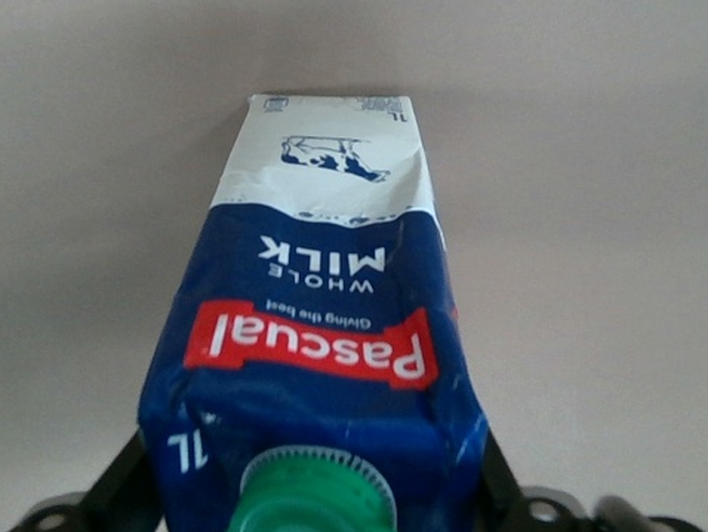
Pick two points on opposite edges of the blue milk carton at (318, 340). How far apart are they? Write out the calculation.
True size ≈ 6.6 cm
Edges: (160, 340), (458, 340)
Size in the image = 458 − 160 = 298 px
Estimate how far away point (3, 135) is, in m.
0.274
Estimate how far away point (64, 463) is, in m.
0.381
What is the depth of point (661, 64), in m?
0.272
